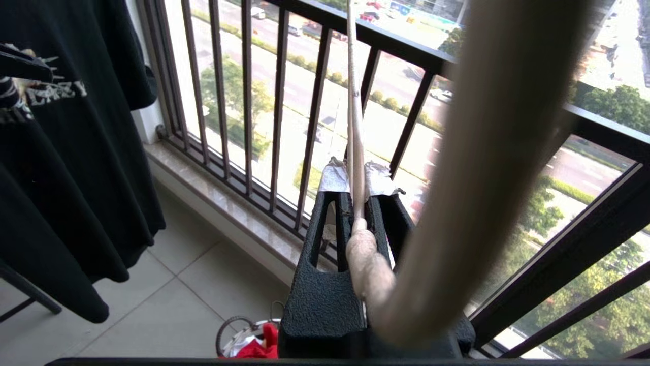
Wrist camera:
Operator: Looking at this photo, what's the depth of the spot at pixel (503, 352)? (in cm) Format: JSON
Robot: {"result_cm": 95}
